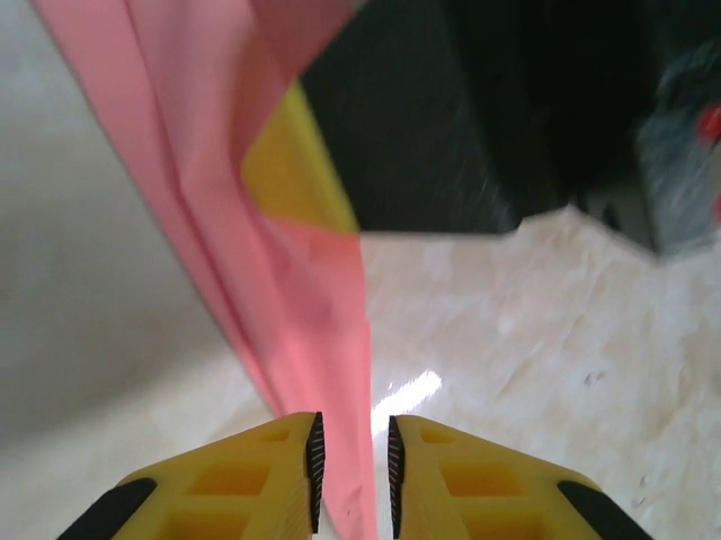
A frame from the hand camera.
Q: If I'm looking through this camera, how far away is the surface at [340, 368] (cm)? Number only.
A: 14.5
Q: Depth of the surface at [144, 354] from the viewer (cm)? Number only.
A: 11.9
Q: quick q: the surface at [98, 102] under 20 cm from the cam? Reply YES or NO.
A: YES
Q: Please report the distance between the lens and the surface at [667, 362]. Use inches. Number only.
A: 9.0
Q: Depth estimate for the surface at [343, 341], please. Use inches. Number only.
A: 5.7
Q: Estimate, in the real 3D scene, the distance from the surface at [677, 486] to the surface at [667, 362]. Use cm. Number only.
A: 6.9
